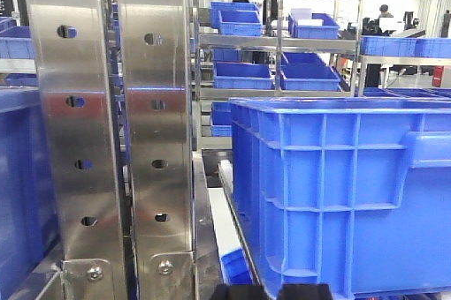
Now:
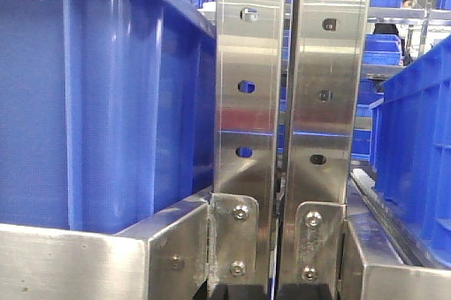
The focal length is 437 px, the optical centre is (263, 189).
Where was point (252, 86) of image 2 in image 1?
[88, 163]
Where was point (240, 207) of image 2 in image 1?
[93, 270]
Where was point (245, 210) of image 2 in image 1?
[98, 271]
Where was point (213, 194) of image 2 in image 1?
[64, 261]
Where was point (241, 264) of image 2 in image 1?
out of view
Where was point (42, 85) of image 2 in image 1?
out of view
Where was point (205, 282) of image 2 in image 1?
out of view
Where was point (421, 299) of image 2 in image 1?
out of view
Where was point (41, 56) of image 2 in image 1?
out of view
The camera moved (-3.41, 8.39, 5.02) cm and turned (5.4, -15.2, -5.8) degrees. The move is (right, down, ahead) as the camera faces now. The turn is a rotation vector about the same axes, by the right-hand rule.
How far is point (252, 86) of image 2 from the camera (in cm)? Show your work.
Same point in image 1: (88, 163)
Lens distortion: small
With the camera's turn undone = (88, 163) rotated by (-5.4, 15.2, 5.8) degrees = (214, 194)
Parallax in y = 194 - 86 = 108 px
Pixels from centre = 194 - 189 = 5 px
Depth = (focal length × move down - pixels from centre × move ahead) / parallax = (437 × 8.39 - 5 × 5.02) / 108 = (3666.43 - 25.1) / 108 = 3641.33 / 108 = 33.7 cm
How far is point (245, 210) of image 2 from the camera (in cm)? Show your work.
Same point in image 1: (98, 271)
Lens distortion: small
With the camera's turn undone = (98, 271) rotated by (-5.4, 15.2, 5.8) degrees = (210, 297)
Parallax in y = 297 - 210 = 87 px
Pixels from centre = 297 - 189 = 108 px
Depth = (focal length × move down - pixels from centre × move ahead) / parallax = (437 × 8.39 - 108 × 5.02) / 87 = (3666.43 - 542.16) / 87 = 3124.27 / 87 = 35.9 cm
